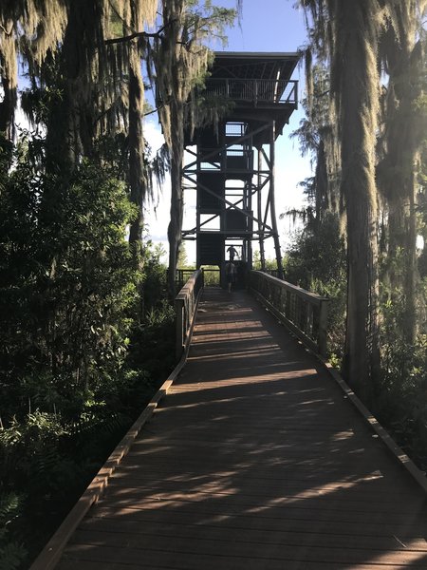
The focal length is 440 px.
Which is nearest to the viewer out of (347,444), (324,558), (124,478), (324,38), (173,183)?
(324,558)

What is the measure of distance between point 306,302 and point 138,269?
4.07 meters

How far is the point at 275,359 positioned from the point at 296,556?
531 centimetres

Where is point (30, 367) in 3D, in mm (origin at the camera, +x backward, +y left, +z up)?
(-5852, 2407, -1082)

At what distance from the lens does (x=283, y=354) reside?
27.7 ft

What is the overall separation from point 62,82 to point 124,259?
112 inches

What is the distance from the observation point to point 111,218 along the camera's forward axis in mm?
5898

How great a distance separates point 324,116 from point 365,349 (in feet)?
36.8

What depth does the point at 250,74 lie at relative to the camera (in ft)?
71.3

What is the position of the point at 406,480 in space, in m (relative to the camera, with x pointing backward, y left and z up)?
(-3.83, -1.67, -1.68)

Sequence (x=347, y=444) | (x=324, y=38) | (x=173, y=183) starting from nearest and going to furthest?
(x=347, y=444)
(x=324, y=38)
(x=173, y=183)

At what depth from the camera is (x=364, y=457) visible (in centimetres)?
427

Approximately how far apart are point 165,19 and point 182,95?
269cm

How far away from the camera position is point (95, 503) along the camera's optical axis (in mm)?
3426

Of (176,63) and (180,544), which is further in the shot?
(176,63)

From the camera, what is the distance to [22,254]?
206 inches

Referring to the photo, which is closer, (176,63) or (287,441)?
(287,441)

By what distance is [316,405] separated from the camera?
5738mm

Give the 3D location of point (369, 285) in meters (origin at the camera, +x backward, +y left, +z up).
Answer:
(-6.83, -2.40, -0.01)

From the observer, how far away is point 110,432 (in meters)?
5.58

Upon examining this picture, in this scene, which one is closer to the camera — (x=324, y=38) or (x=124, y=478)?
(x=124, y=478)

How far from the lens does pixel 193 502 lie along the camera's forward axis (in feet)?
11.3

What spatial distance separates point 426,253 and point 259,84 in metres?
12.9
